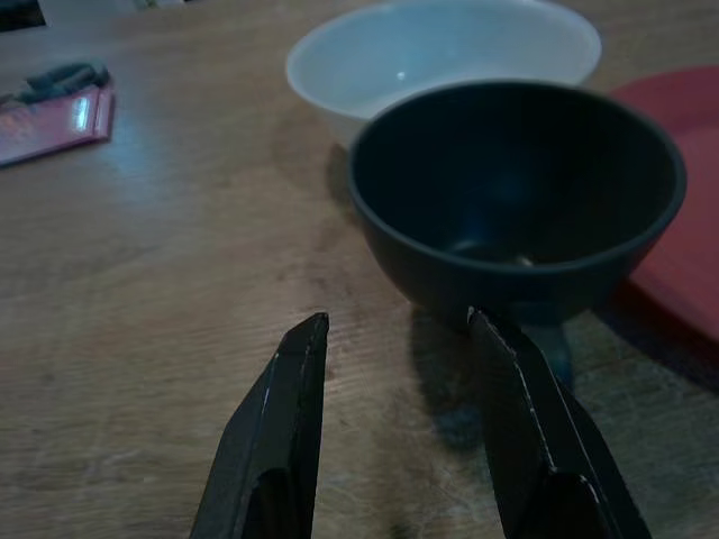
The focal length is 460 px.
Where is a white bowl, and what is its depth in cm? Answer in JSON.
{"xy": [383, 53], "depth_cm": 29.3}
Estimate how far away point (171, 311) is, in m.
0.19
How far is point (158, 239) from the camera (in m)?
0.23
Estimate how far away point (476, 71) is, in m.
0.28
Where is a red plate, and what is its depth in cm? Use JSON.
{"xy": [677, 275], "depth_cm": 15.9}
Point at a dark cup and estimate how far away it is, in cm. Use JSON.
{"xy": [510, 199], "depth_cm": 17.6}
